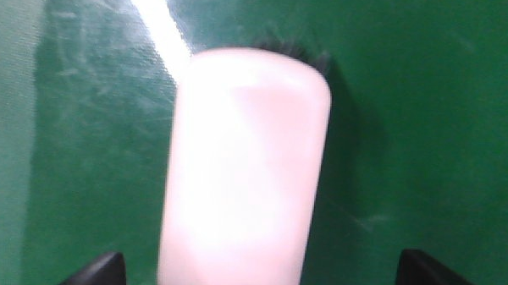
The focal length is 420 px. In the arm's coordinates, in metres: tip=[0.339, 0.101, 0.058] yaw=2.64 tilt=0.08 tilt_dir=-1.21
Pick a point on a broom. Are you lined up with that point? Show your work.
Broom: pixel (240, 226)
Spot straight below the gripper: (261, 283)
Error right in the image ≈ -0.005 m
Error up in the image ≈ 0.021 m
Image right, in the arm's axes = (cos(yaw), sin(yaw)) = (cos(2.64), sin(2.64)) = (-0.877, 0.481)
Image up, in the arm's axes = (-sin(yaw), cos(yaw)) = (-0.481, -0.877)
Move = error right × image right + error up × image up = -0.005 × (-0.877, 0.481) + 0.021 × (-0.481, -0.877) = (-0.006, -0.021) m
New position = tip + move = (0.339, 0.101) + (-0.006, -0.021) = (0.333, 0.080) m
Distance to move = √((-0.006)² + (-0.021)²) = 0.022 m
Lined up (within 0.02 m)? 0.022 ≥ 0.02, so no
